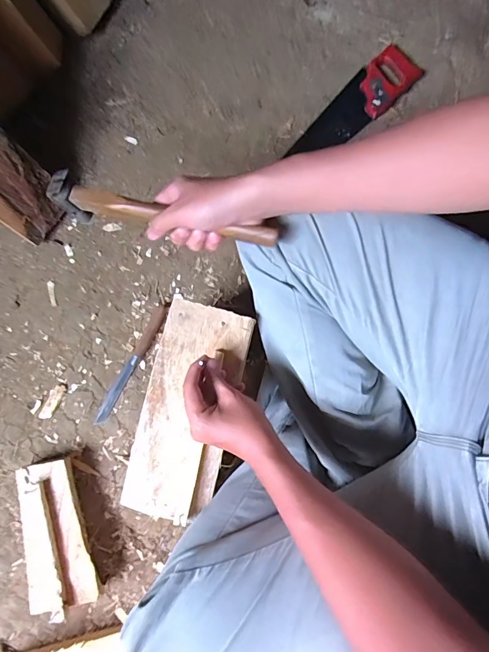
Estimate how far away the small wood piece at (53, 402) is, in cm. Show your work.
Opposite edges: (62, 384), (42, 419)
True size across the view ≈ 6.7 cm
Apparent size = √((62 − 42)² + (419 − 384)²) = 40 px
Focal length ≈ 400 px
Distance = focal length × true size / apparent size = 400 × 6.7 / 40 = 67.0 cm
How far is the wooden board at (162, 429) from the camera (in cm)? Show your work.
Opposite edges: (210, 305), (156, 519)
True size across the view ≈ 28.7 cm
Apparent size = √((210 − 156)² + (519 − 305)²) = 221 px
Distance = focal length × true size / apparent size = 400 × 28.7 / 221 = 51.9 cm
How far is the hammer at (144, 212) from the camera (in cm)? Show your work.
Opposite edges: (46, 189), (274, 245)
True size across the view ≈ 26.7 cm
Apparent size = √((274 − 46)² + (245 − 189)²) = 235 px
Distance = focal length × true size / apparent size = 400 × 26.7 / 235 = 45.4 cm
